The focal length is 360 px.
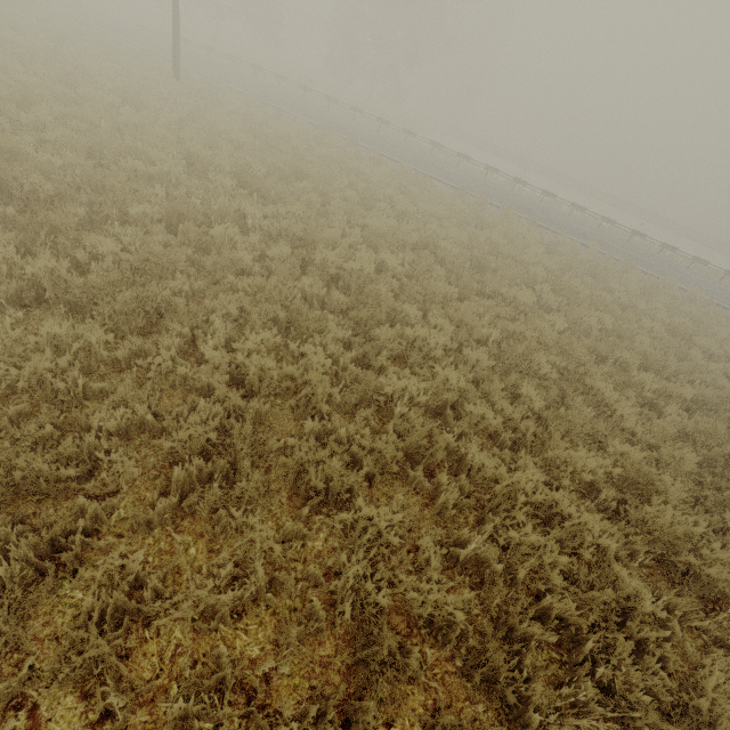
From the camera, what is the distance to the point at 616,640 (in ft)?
11.1

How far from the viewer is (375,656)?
8.42 feet

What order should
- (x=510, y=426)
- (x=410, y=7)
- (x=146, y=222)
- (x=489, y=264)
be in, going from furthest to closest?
(x=410, y=7), (x=489, y=264), (x=146, y=222), (x=510, y=426)

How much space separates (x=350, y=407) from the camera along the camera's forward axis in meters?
4.78

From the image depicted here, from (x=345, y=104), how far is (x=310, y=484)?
94.3 feet

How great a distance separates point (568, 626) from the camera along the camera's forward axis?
3451 millimetres

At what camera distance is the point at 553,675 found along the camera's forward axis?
322cm

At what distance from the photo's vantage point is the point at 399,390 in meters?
5.16

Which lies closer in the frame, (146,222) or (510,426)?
(510,426)

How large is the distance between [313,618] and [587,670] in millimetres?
2553

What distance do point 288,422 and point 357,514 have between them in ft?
4.75

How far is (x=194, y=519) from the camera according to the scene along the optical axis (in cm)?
325

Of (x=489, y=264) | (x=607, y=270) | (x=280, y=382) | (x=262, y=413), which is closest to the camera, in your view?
(x=262, y=413)

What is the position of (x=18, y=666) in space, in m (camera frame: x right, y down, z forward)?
(-2.17, 1.89, 2.29)

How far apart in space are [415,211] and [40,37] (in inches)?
637

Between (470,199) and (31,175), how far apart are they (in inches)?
586

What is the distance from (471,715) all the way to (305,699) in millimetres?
1360

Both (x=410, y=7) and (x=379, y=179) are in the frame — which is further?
(x=410, y=7)

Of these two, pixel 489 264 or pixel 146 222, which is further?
pixel 489 264

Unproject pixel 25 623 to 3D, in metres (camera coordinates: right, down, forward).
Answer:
(-2.27, 1.73, 2.44)

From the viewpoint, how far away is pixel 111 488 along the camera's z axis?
3.16m
